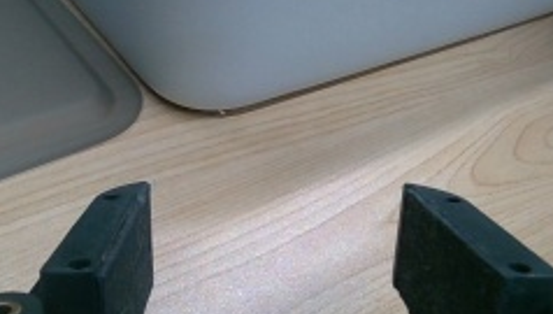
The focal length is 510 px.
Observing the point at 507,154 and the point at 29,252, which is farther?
the point at 507,154

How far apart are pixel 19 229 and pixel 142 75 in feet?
0.26

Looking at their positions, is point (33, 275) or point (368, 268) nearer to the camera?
point (33, 275)

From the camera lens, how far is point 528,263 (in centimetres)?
7.3

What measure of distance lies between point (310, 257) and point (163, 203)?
0.05 m

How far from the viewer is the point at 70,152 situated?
6.60 inches

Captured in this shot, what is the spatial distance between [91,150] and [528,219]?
15.9cm

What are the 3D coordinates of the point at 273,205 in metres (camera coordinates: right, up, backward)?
(-0.002, -0.017, -0.170)

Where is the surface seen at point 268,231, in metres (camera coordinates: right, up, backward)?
(-0.003, -0.024, -0.161)

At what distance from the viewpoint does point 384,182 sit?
0.623 feet

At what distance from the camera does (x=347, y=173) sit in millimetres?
189

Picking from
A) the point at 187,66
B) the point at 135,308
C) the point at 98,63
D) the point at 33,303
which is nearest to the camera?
the point at 33,303

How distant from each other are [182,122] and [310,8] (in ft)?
0.20

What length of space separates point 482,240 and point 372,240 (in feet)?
0.29

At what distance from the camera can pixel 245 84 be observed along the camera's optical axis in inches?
7.49

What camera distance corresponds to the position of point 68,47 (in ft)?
0.69

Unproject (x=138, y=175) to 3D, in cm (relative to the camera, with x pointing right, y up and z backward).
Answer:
(-4.7, -0.6, -16.7)

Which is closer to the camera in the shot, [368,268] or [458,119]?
[368,268]

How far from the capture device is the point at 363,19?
0.21 meters

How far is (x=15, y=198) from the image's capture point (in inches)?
5.87

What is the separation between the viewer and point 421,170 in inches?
7.82

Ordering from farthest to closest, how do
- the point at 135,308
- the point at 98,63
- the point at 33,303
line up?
the point at 98,63
the point at 135,308
the point at 33,303
